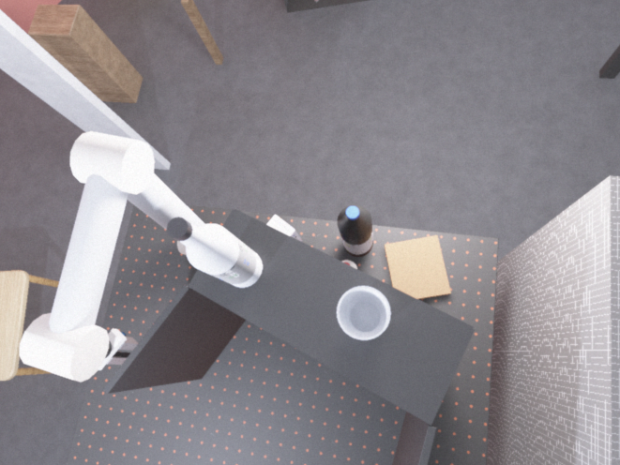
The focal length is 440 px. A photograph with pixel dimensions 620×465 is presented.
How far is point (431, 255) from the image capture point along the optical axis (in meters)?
1.278

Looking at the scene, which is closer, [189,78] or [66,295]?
[66,295]

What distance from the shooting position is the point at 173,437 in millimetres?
1275

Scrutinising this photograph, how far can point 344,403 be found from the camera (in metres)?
1.230

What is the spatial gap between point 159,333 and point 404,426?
664 millimetres

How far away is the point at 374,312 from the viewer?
0.809 m

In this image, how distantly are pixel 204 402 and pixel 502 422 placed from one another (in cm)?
88.5

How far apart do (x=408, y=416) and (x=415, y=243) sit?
472mm

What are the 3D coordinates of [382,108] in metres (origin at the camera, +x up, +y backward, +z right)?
(0.638, -2.278, 0.371)

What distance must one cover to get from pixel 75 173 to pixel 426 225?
5.251 feet

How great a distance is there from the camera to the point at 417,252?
4.221 feet

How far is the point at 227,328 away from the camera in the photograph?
1230 millimetres

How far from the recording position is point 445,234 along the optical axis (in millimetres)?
1309

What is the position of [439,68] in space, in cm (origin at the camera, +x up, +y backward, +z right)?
(84.2, -228.7, 66.7)

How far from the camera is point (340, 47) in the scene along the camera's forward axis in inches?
94.90

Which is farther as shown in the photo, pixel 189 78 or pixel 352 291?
pixel 189 78

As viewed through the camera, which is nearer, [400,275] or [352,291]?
[352,291]
